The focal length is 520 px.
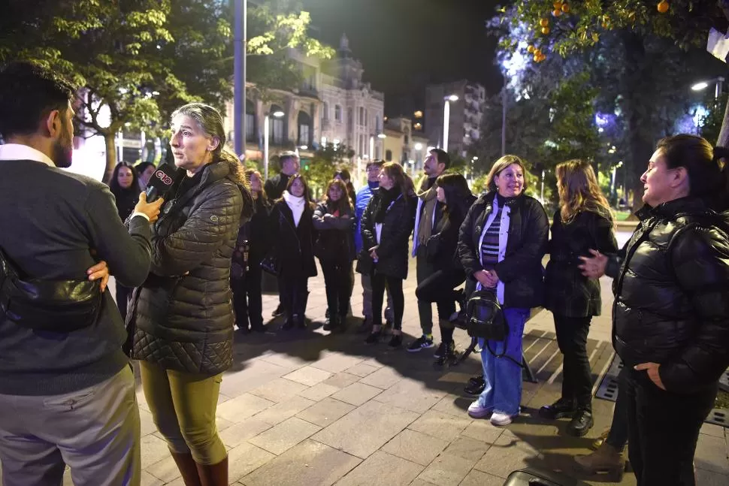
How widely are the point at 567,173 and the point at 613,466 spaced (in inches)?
84.3

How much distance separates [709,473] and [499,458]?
1.34 m

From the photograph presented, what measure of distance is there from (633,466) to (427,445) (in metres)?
1.49

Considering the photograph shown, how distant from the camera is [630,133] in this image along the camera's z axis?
73.3 ft

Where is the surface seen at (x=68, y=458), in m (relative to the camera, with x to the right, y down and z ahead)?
(-1.11, 0.81, 1.94)

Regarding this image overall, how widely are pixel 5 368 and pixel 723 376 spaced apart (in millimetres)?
5838

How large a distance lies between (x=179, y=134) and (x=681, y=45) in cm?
530

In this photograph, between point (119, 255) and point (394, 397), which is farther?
point (394, 397)

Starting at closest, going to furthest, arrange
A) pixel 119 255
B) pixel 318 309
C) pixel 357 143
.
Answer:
pixel 119 255, pixel 318 309, pixel 357 143

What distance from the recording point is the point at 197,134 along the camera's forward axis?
2.60 m

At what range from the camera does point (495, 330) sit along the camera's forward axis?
407cm

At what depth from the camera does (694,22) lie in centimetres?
480

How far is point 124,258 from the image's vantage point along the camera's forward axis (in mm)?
1949

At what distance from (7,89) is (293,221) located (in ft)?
16.5

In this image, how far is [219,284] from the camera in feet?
8.63

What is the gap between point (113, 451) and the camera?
1.99 metres

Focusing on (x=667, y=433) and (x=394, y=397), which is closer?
(x=667, y=433)

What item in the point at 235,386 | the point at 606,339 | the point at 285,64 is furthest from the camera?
the point at 285,64

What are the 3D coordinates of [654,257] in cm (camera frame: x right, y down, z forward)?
(131, 6, 235)

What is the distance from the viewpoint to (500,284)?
4.18m

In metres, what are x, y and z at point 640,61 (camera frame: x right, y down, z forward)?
(10.82, -7.09, 20.30)

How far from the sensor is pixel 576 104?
645 inches
